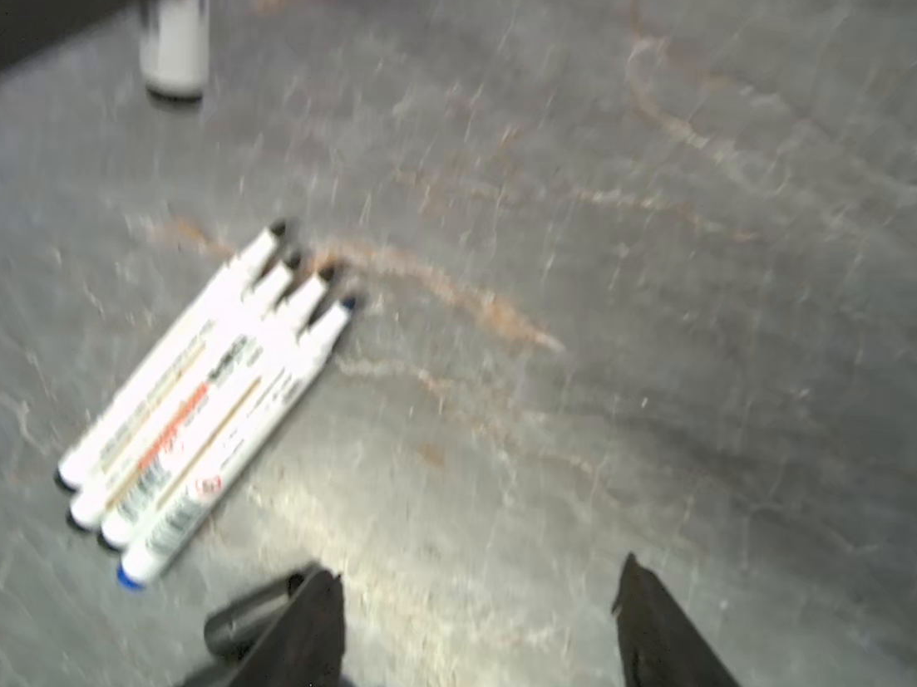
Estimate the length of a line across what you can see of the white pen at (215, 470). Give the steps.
Actual span: about 12.3 cm
Opposite edges: (123, 584), (354, 300)
Span in the image = sqrt((354 - 123)^2 + (584 - 300)^2) = 366 px
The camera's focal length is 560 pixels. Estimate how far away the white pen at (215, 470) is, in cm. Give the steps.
Distance from the camera = focal length * actual span / span in the image = 560 * 12.3 / 366 = 18.8 cm
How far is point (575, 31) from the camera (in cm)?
20.1
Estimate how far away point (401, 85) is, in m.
0.215
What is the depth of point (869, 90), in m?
0.174
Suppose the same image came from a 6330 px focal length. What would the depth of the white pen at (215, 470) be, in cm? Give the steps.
Distance from the camera = focal length * actual span / span in the image = 6330 * 12.3 / 366 = 212.7 cm
